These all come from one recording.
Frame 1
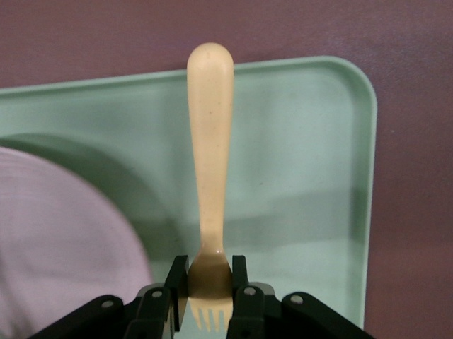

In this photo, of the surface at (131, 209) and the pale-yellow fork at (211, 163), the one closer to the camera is the pale-yellow fork at (211, 163).
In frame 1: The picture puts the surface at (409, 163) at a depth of 18.2 centimeters.
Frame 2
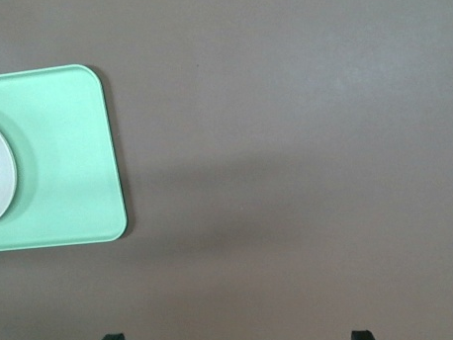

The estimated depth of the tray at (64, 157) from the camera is 60.9 centimeters.
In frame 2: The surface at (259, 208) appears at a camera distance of 57.0 centimeters.
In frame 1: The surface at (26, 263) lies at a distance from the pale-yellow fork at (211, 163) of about 17.2 centimeters.
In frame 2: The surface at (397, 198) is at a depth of 53.1 centimeters.
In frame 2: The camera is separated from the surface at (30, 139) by 61.4 centimeters.
